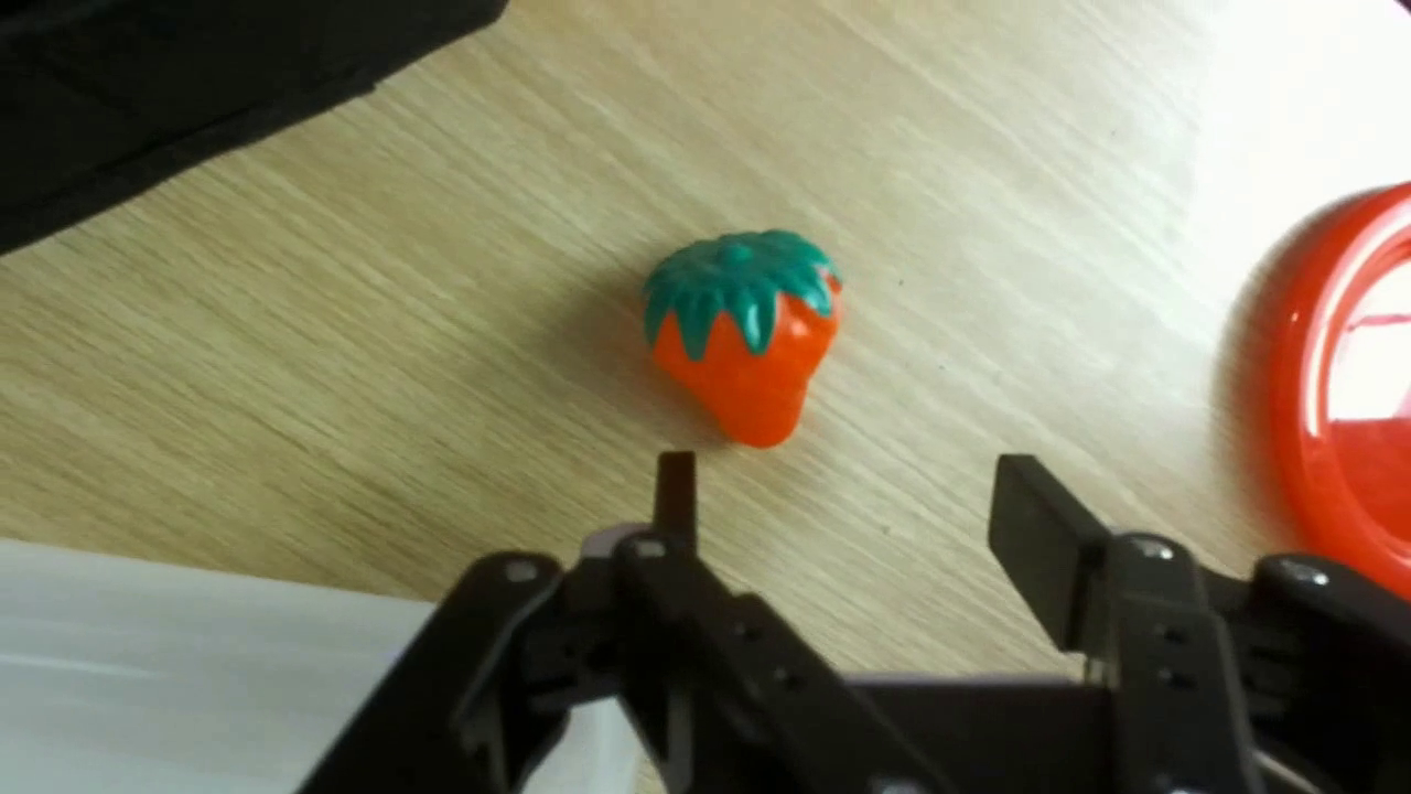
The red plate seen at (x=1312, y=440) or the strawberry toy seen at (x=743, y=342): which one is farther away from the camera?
The red plate.
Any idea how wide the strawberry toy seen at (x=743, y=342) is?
1.6 inches.
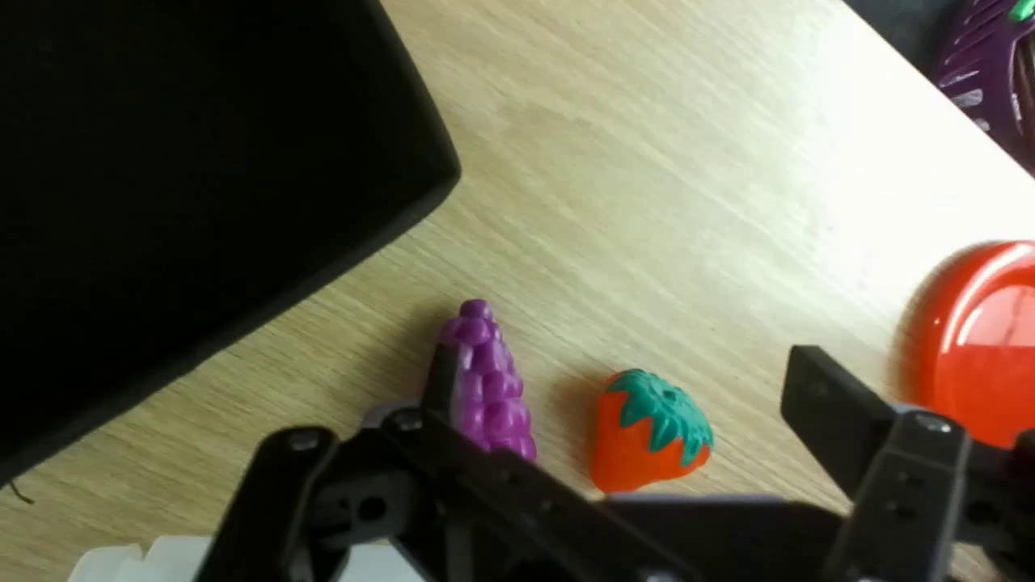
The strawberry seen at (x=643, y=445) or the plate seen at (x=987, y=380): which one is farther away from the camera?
The plate.
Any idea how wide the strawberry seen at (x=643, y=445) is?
1.7 inches.
